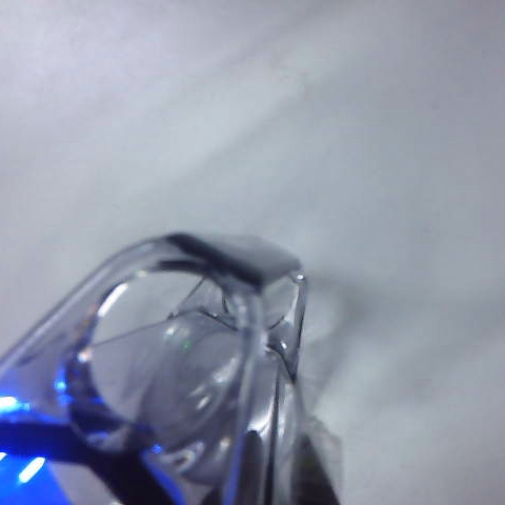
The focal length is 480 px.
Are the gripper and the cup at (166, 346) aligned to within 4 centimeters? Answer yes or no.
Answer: no
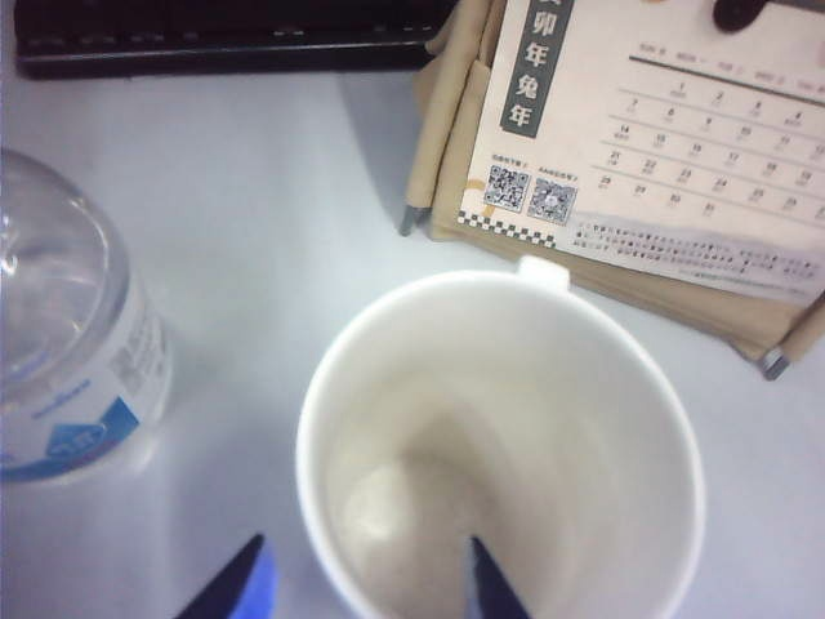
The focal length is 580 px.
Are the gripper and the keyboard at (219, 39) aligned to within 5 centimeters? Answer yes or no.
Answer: no
